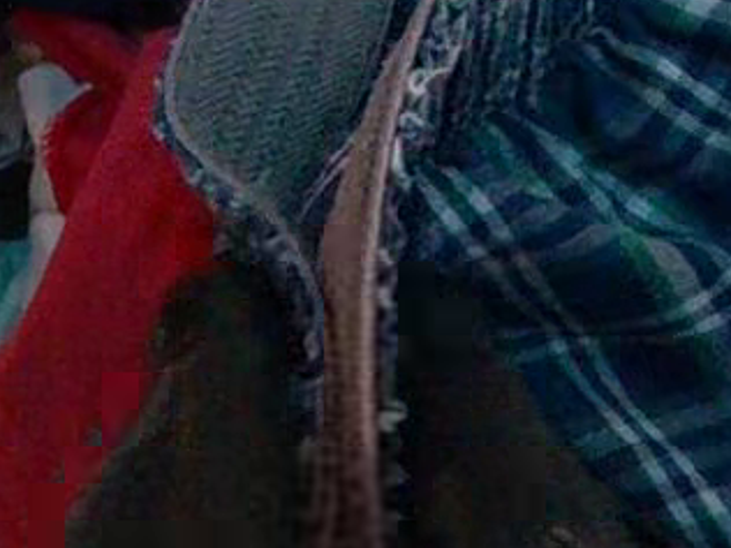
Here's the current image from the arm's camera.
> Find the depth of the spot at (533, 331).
Approximately 10.3 cm
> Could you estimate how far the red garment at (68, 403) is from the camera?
Approximately 12.8 cm
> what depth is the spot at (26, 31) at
Approximately 18.5 cm
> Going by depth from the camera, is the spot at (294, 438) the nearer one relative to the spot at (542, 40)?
Yes
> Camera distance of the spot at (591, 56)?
Approximately 12.6 cm
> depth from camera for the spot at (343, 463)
Approximately 6.9 cm
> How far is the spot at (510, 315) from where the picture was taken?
Approximately 10.4 cm
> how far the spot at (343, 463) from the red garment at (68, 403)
Approximately 7.2 cm
